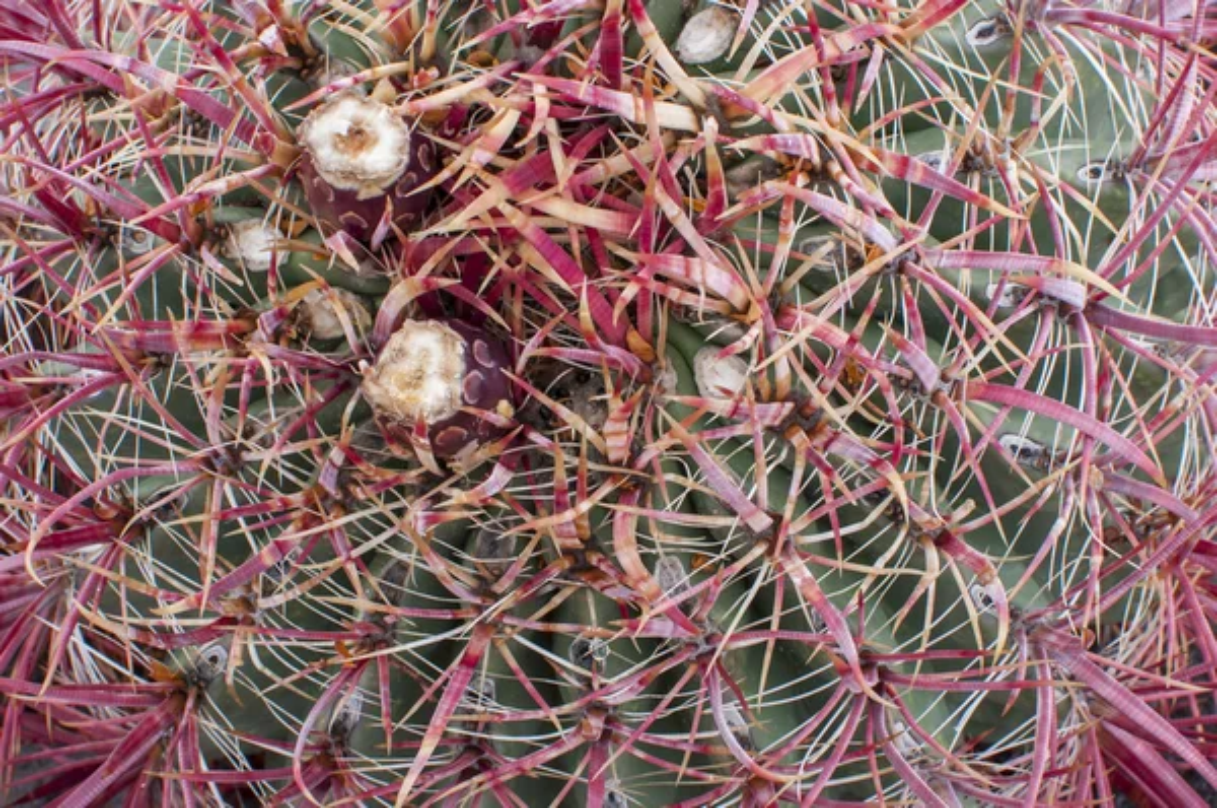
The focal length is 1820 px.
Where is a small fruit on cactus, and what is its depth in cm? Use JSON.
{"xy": [441, 384], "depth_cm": 36.5}
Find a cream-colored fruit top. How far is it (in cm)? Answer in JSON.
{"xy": [358, 145], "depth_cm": 36.4}
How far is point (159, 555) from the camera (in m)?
0.404
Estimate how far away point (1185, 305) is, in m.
0.431
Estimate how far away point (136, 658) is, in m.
0.431
